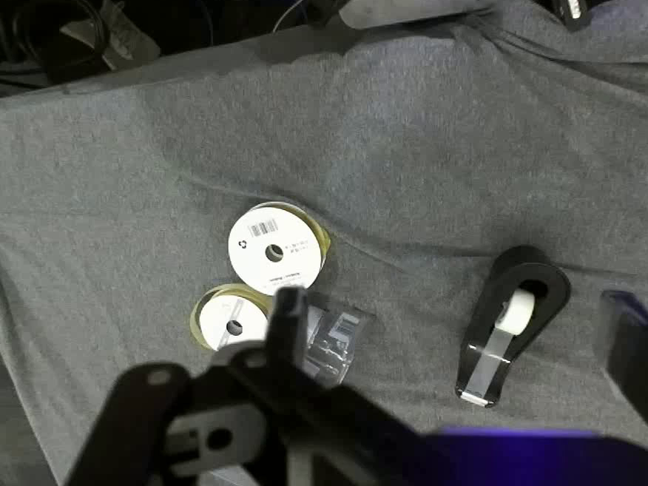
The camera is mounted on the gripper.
the table at (385, 146) camera range (millimetres) = 521
pixel (35, 476) camera range (millimetres) = 1974
pixel (123, 245) camera range (millimetres) = 636
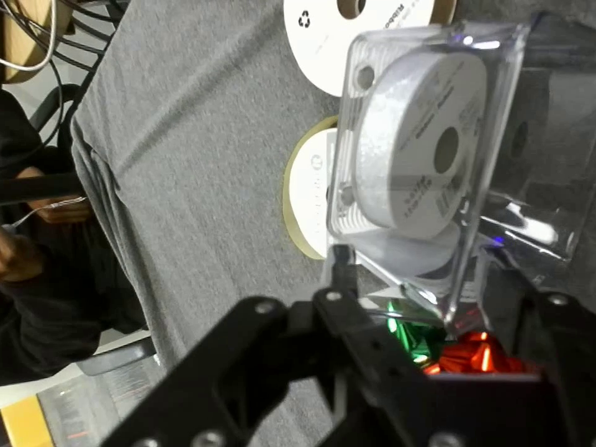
pixel (588, 206) camera range (millimetres) = 197
pixel (121, 273) camera range (millimetres) = 861
pixel (369, 340) camera range (millimetres) = 96
